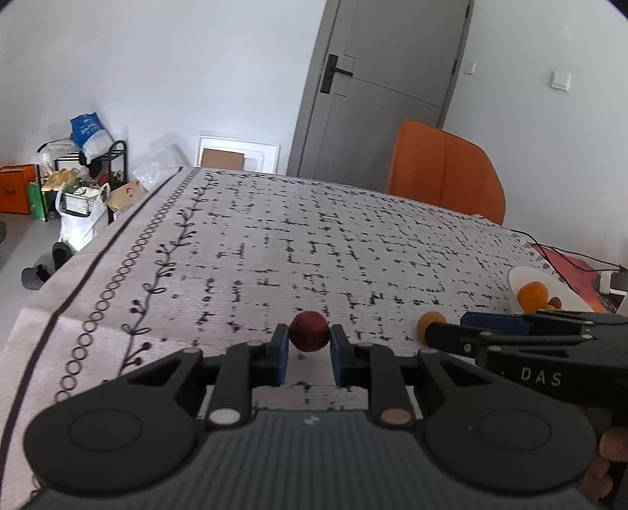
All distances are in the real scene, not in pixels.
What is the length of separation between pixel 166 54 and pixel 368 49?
1123 millimetres

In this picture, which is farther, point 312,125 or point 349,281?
point 312,125

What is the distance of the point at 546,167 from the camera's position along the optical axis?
33.28 inches

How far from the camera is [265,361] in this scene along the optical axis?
96 millimetres

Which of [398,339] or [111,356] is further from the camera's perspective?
[398,339]

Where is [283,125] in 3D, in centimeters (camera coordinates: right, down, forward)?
(-15.9, -76.6, 150.5)

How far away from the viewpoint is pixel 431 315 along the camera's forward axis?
21.0 cm

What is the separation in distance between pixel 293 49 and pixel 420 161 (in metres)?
1.097

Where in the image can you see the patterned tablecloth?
[314,243]

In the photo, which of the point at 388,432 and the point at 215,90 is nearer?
the point at 388,432

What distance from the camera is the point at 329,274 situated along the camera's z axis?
25.4cm

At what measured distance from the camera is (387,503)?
3.5cm

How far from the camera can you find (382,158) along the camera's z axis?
1.667m

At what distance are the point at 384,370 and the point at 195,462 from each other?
60 millimetres

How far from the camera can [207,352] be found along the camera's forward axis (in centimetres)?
15.8

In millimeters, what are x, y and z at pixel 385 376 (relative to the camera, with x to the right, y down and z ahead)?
(21, 33, 79)

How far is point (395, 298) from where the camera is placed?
9.73 inches

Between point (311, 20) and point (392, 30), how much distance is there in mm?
461
